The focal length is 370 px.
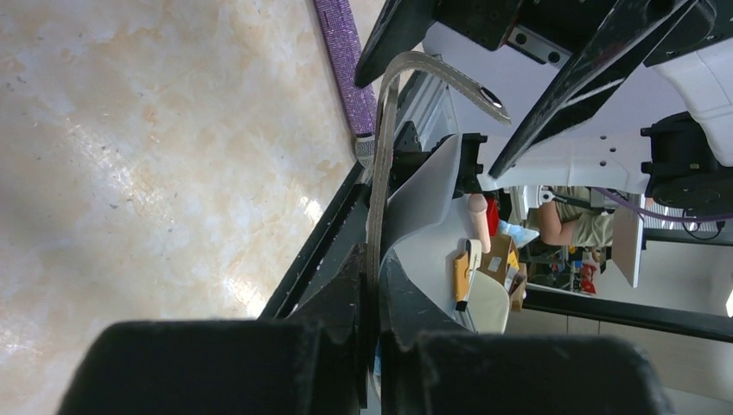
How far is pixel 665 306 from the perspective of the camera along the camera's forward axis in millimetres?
4078

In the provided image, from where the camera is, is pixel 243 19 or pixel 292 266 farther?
pixel 292 266

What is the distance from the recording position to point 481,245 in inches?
41.13

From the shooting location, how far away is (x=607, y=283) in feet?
14.814

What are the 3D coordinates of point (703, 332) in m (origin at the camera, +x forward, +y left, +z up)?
(3.606, -3.227, -1.219)

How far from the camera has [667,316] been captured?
12.347ft

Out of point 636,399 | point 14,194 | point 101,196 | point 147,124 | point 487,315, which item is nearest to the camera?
point 636,399

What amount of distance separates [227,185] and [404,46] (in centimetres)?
22.1

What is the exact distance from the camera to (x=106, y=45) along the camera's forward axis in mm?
250

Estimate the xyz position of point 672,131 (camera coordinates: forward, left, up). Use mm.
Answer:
(404, -328, 83)

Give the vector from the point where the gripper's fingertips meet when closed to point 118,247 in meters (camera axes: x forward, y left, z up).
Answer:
(0.114, 0.181, -0.009)

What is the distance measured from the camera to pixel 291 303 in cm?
42.4

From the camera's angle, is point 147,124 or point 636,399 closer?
point 636,399

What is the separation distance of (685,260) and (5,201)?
548.0 cm

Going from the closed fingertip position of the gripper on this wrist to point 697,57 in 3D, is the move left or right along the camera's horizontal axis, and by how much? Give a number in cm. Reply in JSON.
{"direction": "right", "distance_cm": 22.6}

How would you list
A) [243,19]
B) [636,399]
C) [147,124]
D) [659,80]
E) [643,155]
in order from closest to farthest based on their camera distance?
[636,399] → [147,124] → [243,19] → [643,155] → [659,80]

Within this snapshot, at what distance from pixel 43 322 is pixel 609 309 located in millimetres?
4786

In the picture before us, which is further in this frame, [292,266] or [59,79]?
[292,266]

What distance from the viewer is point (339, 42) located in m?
0.438

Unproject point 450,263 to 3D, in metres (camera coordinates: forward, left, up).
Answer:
(0.892, -0.187, -0.133)

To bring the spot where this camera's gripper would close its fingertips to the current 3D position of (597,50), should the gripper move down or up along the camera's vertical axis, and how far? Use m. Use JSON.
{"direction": "up", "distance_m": 0.079}

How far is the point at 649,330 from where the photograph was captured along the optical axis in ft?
12.479

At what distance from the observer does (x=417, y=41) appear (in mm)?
202

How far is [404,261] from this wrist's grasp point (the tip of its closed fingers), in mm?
526

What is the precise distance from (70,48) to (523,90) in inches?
29.45

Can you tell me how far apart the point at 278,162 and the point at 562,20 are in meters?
0.289

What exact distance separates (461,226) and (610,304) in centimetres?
400.7
